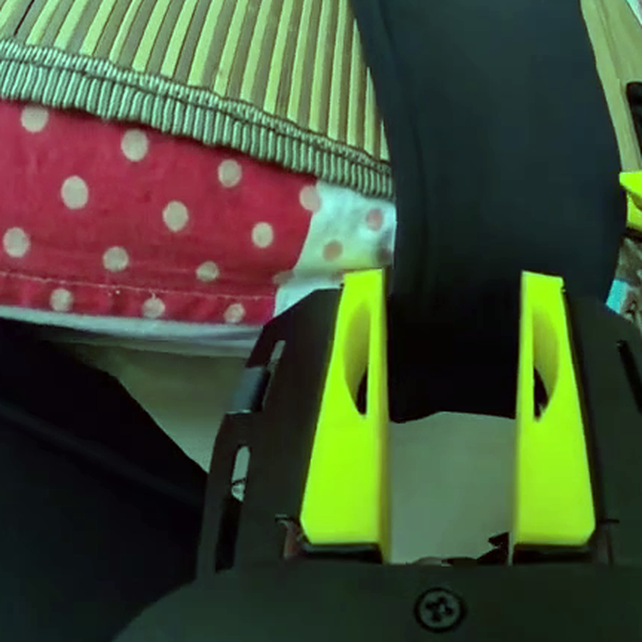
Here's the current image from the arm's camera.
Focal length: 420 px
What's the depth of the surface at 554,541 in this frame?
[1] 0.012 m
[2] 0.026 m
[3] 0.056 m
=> 3
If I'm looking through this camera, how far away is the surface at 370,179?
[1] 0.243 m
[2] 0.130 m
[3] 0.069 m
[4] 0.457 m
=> 2
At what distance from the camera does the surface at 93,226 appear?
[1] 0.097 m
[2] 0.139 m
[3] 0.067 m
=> 1
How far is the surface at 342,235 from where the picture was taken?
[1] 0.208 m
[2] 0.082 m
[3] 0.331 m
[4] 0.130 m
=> 4
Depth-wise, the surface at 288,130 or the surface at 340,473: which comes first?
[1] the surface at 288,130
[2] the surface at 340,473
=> 2
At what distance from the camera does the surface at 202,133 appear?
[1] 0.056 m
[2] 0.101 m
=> 2
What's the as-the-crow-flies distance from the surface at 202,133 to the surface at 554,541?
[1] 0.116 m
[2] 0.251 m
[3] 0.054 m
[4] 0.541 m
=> 1
